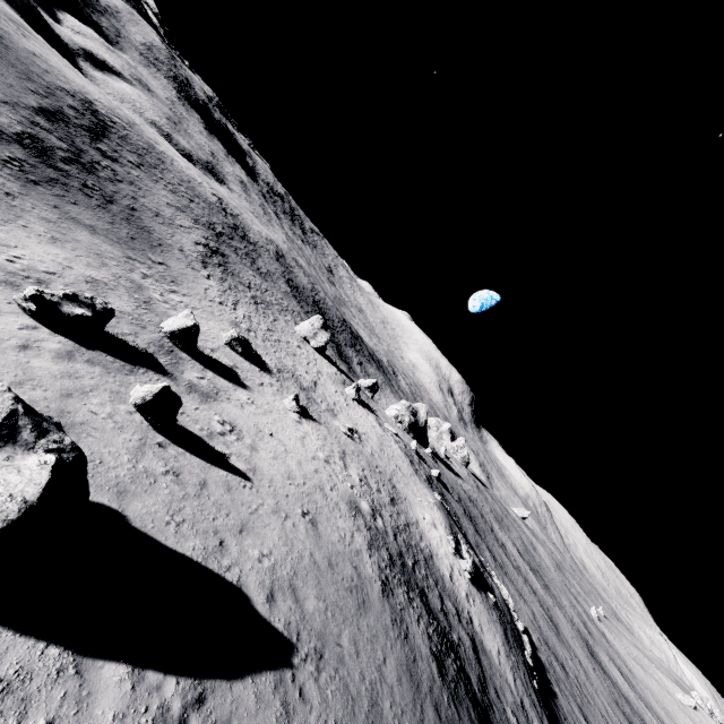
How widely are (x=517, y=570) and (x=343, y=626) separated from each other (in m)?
66.1

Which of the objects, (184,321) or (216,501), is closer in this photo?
(216,501)

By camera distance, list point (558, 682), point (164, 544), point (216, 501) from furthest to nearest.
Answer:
point (558, 682) > point (216, 501) > point (164, 544)

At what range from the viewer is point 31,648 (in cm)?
564

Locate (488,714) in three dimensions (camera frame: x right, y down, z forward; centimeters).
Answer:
(570, 1592, 1636)

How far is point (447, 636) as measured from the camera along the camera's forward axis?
18.4m

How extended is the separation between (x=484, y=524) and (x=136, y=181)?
253ft

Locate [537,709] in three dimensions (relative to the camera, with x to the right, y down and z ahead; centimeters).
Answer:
(1210, 2393, 2491)

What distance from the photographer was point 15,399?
601 centimetres

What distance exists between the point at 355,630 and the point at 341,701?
2.79 m

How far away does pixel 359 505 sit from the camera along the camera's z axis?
72.1 ft

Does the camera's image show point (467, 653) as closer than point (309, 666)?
No

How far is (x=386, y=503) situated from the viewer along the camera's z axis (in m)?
26.6

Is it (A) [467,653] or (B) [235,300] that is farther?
(B) [235,300]

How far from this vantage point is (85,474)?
678 cm

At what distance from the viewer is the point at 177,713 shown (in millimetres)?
6406

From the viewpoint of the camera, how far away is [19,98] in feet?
107

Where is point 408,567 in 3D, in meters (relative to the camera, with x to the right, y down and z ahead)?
(2.71, 11.86, 20.91)

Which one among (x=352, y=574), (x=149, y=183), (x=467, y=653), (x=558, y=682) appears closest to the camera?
(x=352, y=574)

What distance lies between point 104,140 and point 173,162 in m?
22.7

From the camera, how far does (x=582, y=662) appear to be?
5631cm

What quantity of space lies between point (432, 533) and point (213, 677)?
25776 millimetres

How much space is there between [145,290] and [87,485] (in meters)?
25.8
